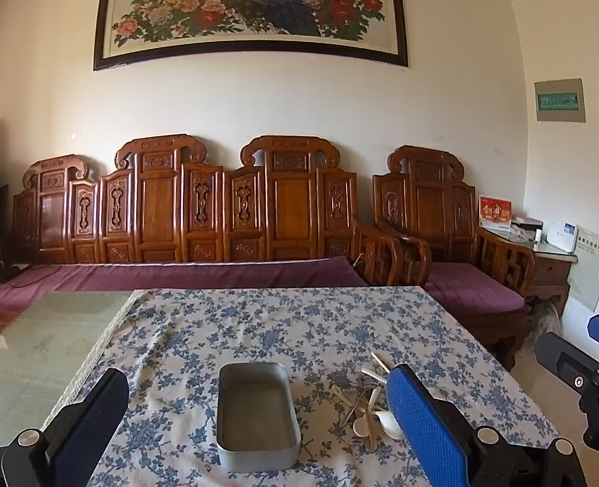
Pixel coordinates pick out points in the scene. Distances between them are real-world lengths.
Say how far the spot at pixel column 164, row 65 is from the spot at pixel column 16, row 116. 3.6 feet
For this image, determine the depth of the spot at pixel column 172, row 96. 5.0 feet
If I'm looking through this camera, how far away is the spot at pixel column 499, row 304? 4.0 feet
